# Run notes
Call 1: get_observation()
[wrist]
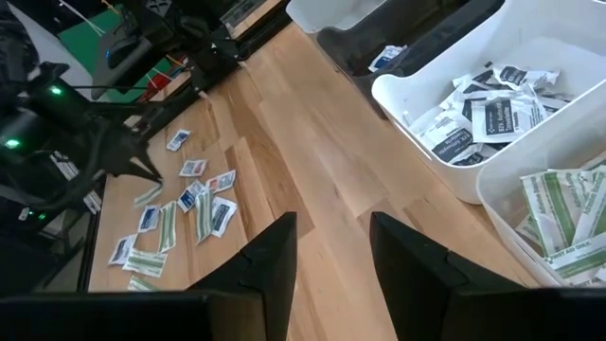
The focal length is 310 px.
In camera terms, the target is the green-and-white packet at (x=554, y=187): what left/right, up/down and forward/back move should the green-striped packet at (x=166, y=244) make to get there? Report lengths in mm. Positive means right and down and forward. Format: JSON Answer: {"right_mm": 382, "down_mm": -100, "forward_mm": -249}
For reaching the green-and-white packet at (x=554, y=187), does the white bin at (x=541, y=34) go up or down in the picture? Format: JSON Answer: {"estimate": "down"}
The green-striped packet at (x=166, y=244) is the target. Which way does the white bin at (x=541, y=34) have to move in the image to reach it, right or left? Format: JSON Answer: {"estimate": "left"}
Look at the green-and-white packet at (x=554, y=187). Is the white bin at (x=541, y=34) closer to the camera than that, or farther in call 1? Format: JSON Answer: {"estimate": "farther"}
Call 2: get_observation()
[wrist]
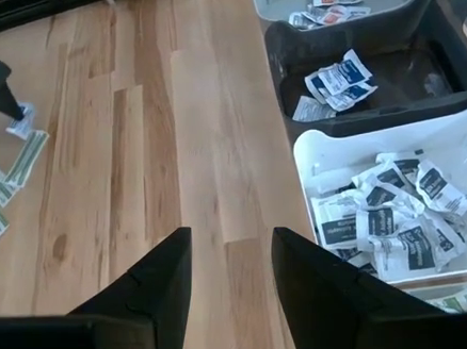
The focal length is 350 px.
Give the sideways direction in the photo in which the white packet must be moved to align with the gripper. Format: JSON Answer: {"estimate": "left"}
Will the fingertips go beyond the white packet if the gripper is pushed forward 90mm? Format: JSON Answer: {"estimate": false}
